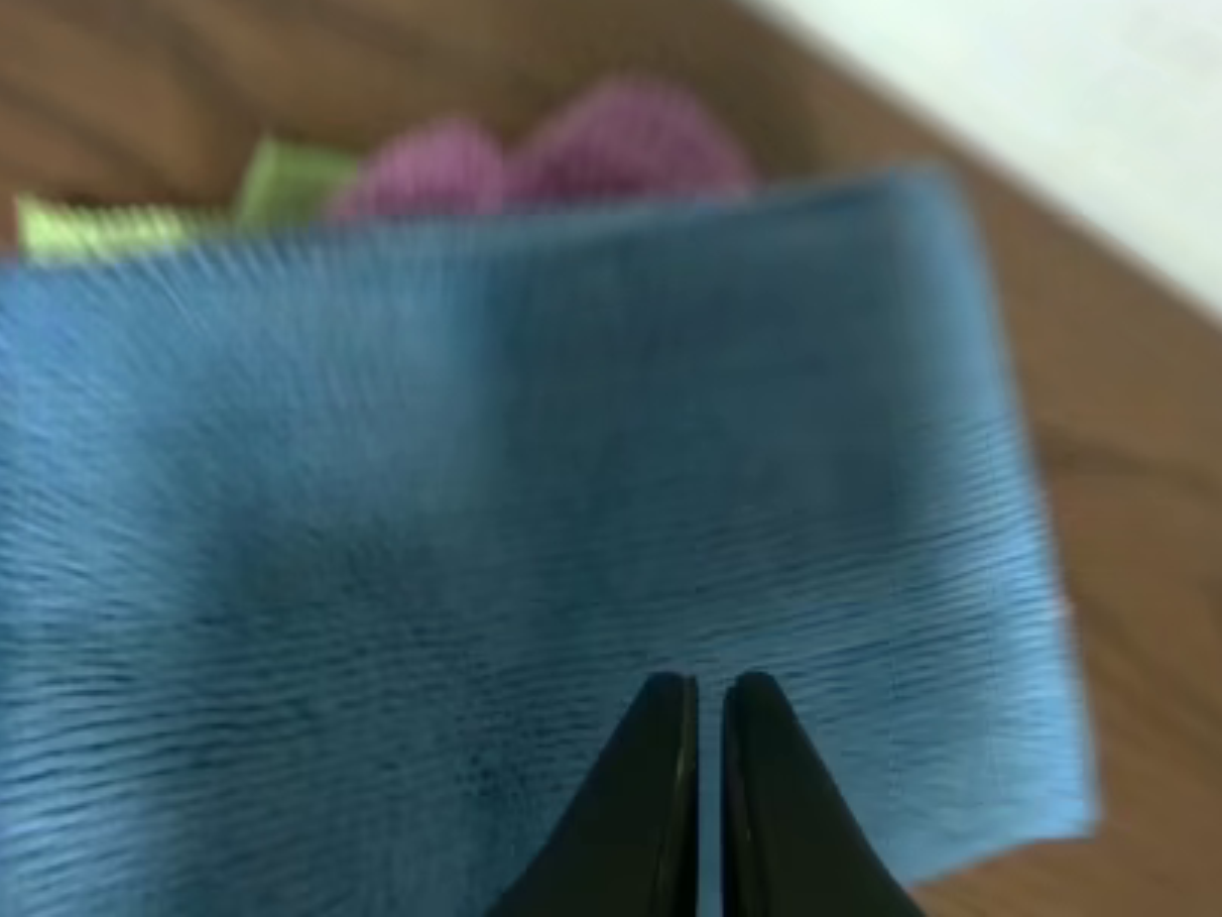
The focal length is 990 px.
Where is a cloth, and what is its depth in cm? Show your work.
Position in the image: (630, 143)
Endpoints: (369, 158), (728, 132)
Size in the image = √((728 − 369)² + (158 − 132)²) = 360 px
True size ≈ 7.0 cm
Depth = focal length × true size ÷ size in the image = 990 × 7.0 ÷ 360 = 19.2 cm
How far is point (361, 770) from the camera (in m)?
0.12
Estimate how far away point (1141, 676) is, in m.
0.32
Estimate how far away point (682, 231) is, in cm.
15.2
